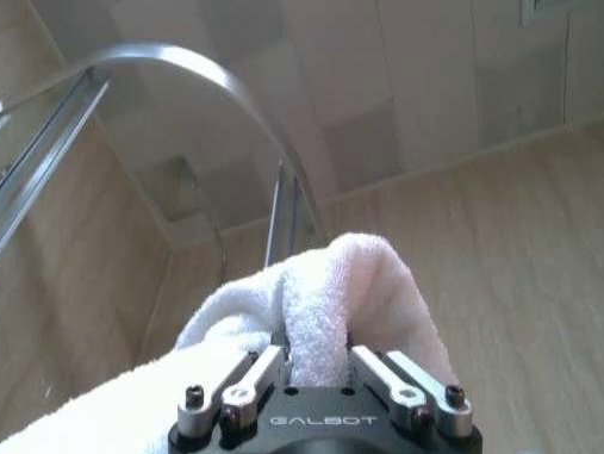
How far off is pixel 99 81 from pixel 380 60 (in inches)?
37.99

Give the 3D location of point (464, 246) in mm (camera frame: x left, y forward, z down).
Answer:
(-588, 1424, 51)

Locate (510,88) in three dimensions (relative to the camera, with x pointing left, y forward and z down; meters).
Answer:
(-0.797, 1.491, -0.397)

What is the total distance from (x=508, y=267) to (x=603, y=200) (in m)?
0.373

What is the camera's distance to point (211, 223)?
188.0 centimetres

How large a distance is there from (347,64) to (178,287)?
1.081m

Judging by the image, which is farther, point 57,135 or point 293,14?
point 293,14

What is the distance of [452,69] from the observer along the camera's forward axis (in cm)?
145.7

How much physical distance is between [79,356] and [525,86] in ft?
5.964

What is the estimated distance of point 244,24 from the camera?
139.7 cm

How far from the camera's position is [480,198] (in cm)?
152.0

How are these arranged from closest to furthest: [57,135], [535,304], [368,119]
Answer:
[57,135], [535,304], [368,119]

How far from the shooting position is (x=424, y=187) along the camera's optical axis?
1651mm

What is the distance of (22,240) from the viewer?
123.7cm

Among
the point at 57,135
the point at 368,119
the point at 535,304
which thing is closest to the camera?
the point at 57,135

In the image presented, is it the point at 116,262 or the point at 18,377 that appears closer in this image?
the point at 18,377

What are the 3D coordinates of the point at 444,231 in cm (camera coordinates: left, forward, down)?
(-54.3, 148.9, 1.3)

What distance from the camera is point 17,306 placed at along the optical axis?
1.191 metres

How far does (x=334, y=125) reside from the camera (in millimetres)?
1594

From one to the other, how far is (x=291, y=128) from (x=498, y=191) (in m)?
0.833

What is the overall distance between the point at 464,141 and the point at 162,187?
122.7cm

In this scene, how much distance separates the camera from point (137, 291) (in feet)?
5.633

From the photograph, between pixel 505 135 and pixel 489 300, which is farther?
pixel 505 135
